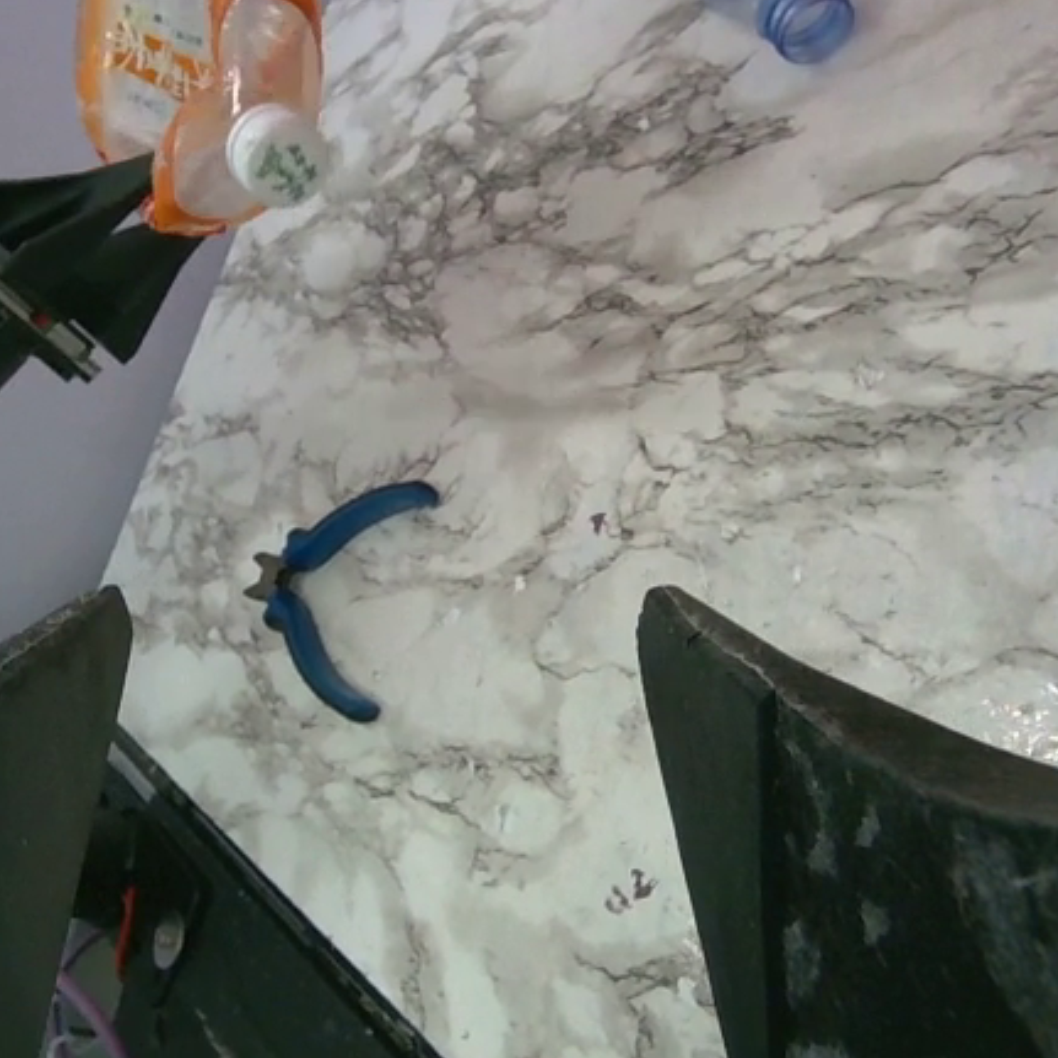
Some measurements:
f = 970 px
how wide is the cap located at (276, 150), more than 50 mm? Answer: No
Estimate how far from the lens the cap located at (276, 150) is. I need it in millimetres. Answer: 303 mm
